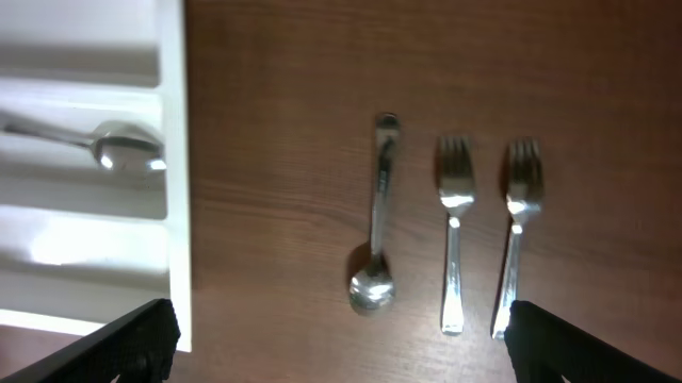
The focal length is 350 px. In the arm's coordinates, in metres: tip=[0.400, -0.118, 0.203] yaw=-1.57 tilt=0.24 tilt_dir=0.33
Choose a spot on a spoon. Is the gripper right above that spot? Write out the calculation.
Spoon: pixel (376, 233)
Spot straight below the gripper: (358, 180)
Error right in the picture ≈ 0.017 m
Error up in the picture ≈ -0.049 m
Picture right, in the arm's axes = (cos(yaw), sin(yaw)) = (cos(-1.57), sin(-1.57)) = (0.001, -1.000)
Picture up, in the arm's axes = (-sin(yaw), cos(yaw)) = (1.000, 0.001)
Move = error right * picture right + error up * picture up = 0.017 * (0.001, -1.000) + (-0.049) * (1.000, 0.001) = (-0.049, -0.017) m
Goal = tip + move = (0.400, -0.118) + (-0.049, -0.017) = (0.351, -0.135) m
Distance to move = sqrt((-0.049)^2 + (-0.017)^2) = 0.052 m
Lined up (within 0.02 m)? 0.052 >= 0.02, so no
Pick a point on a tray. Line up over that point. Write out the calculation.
Tray: pixel (107, 109)
Spot straight below the gripper: (358, 180)
Error right in the picture ≈ -0.223 m
Error up in the picture ≈ 0.061 m
Picture right, in the arm's axes = (cos(yaw), sin(yaw)) = (cos(-1.57), sin(-1.57)) = (0.001, -1.000)
Picture up, in the arm's axes = (-sin(yaw), cos(yaw)) = (1.000, 0.001)
Move = error right * picture right + error up * picture up = -0.223 * (0.001, -1.000) + 0.061 * (1.000, 0.001) = (0.061, 0.223) m
Goal = tip + move = (0.400, -0.118) + (0.061, 0.223) = (0.461, 0.105) m
Distance to move = sqrt(0.061^2 + 0.223^2) = 0.231 m
Already lined up (within 0.02 m)? 0.231 >= 0.02, so no
